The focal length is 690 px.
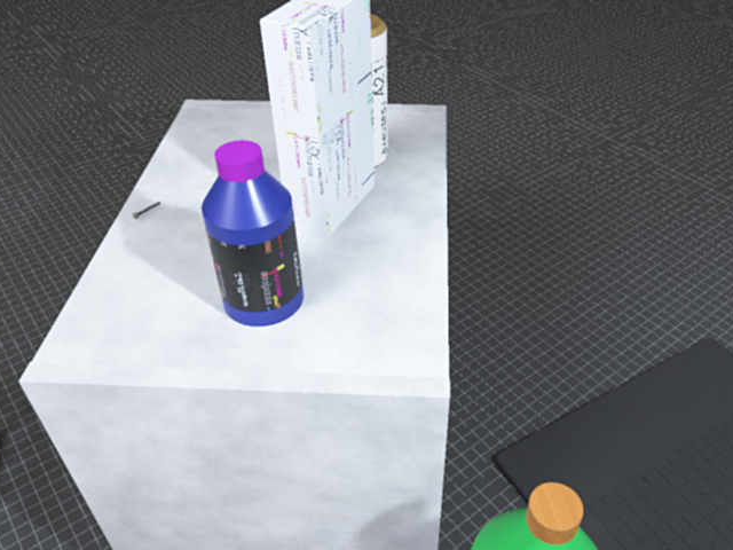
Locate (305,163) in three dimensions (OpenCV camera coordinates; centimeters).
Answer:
(-4.8, -8.7, 54.2)

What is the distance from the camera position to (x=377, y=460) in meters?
0.505

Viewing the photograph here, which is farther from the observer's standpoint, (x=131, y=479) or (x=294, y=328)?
(x=131, y=479)

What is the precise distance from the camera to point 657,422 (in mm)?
785

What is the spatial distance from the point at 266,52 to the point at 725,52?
4.734 ft

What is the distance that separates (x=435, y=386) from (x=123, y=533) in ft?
1.087

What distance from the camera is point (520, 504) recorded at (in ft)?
2.386

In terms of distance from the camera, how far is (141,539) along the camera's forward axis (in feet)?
2.006

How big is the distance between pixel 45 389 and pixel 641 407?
2.090ft

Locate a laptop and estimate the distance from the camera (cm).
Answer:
(704,464), 74.0 cm

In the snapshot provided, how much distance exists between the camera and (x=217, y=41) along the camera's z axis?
1.661 meters

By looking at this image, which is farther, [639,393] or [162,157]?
[639,393]

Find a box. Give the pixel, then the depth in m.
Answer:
[322,107], 0.511 m

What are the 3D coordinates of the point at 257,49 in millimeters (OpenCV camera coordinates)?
(-254, -525, 1622)

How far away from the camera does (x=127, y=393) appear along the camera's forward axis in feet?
1.559

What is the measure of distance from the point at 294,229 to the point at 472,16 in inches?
57.11

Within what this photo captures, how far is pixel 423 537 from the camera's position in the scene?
1.888ft

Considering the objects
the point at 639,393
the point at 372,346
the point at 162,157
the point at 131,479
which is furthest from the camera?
the point at 639,393

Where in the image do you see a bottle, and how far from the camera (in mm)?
(252, 238), 454 mm

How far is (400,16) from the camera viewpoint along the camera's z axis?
1.760 metres
